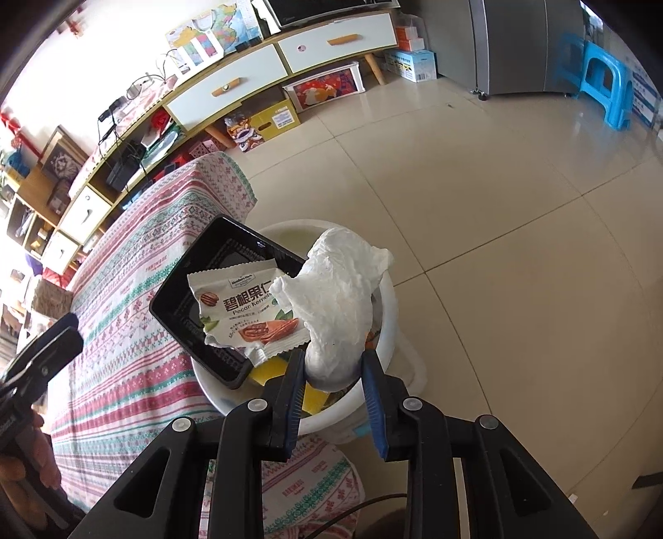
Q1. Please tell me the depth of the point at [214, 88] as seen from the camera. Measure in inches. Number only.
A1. 26.2

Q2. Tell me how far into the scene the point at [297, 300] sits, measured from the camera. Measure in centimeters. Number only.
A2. 10.9

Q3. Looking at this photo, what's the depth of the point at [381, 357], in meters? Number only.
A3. 0.164

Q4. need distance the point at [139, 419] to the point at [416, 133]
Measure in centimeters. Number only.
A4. 93.8

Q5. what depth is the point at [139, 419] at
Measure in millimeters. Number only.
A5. 187

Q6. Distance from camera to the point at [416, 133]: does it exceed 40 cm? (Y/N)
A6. Y.

